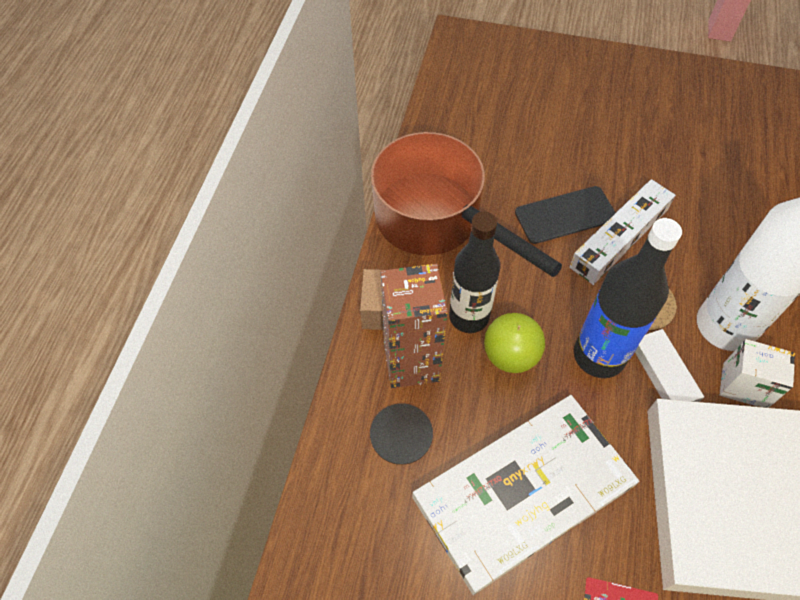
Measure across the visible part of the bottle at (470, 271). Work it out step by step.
True span ≈ 5.8 cm
Opposite edges: (454, 268), (498, 276)
Apparent span = √((498 - 454)² + (276 - 268)²) = 45 px
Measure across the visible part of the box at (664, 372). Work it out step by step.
True span ≈ 5.0 cm
Opposite edges: (652, 380), (682, 362)
Apparent span = √((682 - 652)² + (380 - 362)²) = 35 px
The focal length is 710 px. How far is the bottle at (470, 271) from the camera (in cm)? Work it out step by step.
Depth = focal length · true span / apparent span = 710 · 5.8 / 45 = 91.5 cm
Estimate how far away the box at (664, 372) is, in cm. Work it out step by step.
Depth = focal length · true span / apparent span = 710 · 5.0 / 35 = 101.4 cm
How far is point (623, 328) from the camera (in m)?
0.88
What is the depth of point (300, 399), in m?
1.71
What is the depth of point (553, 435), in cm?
93.0
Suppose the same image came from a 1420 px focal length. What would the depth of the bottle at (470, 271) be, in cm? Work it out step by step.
Depth = focal length · true span / apparent span = 1420 · 5.8 / 45 = 183.0 cm
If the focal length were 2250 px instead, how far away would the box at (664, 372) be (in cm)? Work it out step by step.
Depth = focal length · true span / apparent span = 2250 · 5.0 / 35 = 321.4 cm
